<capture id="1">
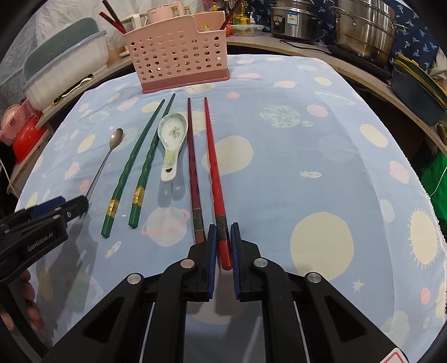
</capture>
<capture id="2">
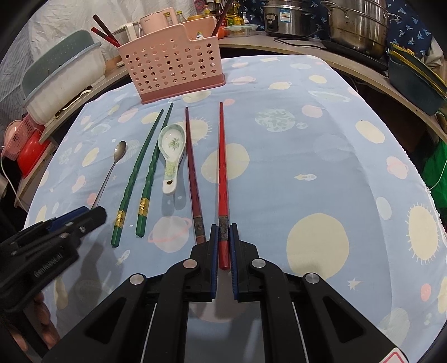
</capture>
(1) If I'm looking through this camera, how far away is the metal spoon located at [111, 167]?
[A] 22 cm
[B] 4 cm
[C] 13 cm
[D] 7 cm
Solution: [A] 22 cm
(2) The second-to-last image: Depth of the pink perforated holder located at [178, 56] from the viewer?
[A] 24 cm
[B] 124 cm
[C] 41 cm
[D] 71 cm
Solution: [A] 24 cm
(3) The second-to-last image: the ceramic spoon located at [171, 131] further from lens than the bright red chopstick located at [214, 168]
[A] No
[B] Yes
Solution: [B] Yes
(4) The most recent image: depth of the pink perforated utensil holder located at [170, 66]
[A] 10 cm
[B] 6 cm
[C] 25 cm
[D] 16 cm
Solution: [C] 25 cm
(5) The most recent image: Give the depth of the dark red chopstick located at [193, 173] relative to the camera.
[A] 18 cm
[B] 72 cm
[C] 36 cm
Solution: [A] 18 cm
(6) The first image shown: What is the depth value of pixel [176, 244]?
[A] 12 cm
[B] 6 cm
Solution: [A] 12 cm
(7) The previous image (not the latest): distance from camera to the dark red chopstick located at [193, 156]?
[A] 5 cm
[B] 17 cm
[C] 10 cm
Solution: [B] 17 cm
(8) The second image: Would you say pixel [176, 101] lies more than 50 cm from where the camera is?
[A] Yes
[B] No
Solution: [B] No
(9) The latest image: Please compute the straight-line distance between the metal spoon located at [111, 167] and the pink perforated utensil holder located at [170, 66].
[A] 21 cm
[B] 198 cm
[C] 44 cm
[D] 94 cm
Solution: [A] 21 cm
